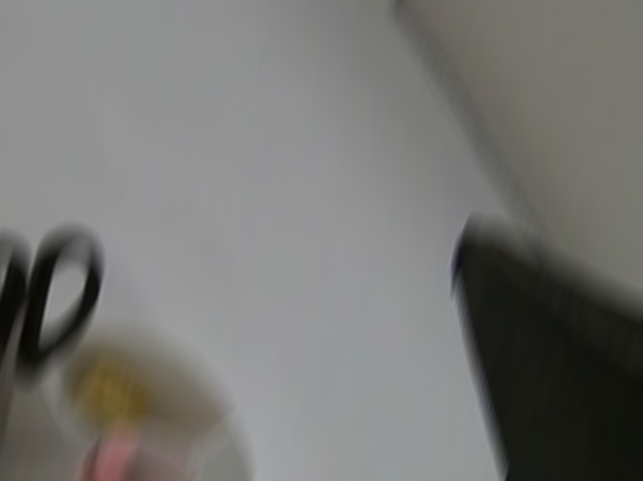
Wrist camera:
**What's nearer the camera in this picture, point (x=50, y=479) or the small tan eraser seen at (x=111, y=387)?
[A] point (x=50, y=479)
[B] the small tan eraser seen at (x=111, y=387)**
[A] point (x=50, y=479)

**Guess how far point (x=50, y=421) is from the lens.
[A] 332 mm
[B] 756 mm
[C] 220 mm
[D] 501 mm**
[A] 332 mm

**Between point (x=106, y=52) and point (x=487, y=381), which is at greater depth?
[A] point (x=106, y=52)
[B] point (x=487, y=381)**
[A] point (x=106, y=52)

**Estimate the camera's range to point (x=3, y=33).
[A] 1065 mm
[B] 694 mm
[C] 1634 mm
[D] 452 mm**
[D] 452 mm

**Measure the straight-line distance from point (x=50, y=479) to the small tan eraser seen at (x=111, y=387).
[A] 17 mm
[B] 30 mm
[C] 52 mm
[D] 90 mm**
[D] 90 mm

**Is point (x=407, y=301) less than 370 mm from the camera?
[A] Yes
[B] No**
[B] No

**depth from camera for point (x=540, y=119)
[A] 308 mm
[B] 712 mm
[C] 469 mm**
[B] 712 mm

